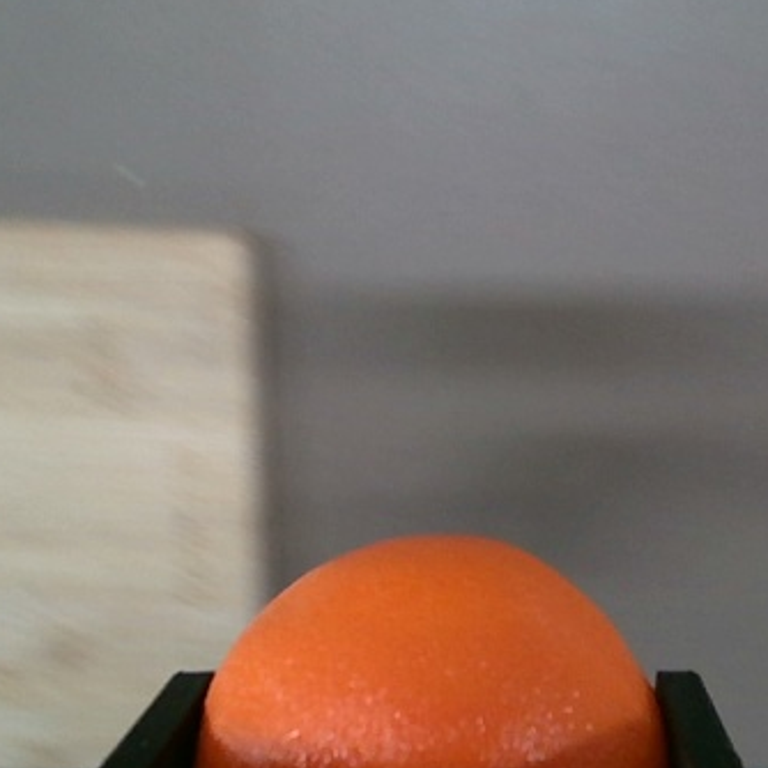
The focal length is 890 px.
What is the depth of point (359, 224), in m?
0.338
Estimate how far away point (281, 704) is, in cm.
12.7
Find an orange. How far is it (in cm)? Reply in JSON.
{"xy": [431, 734], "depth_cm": 12.2}
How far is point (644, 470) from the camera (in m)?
0.358
